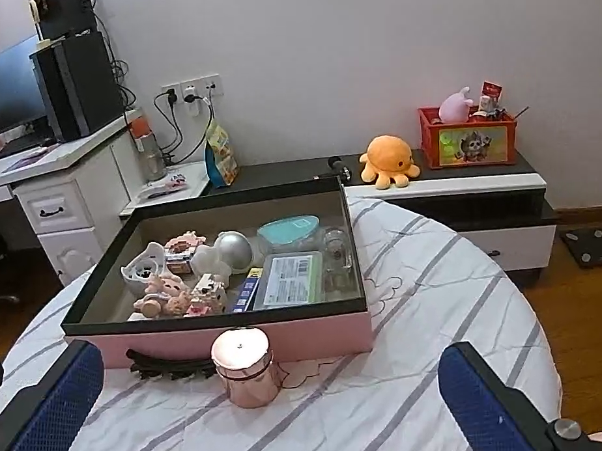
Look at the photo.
To place the orange plush at the monitor, which direction across the image would it travel, left or right?
left
Is the orange plush narrower than 7.7 inches or not?
yes
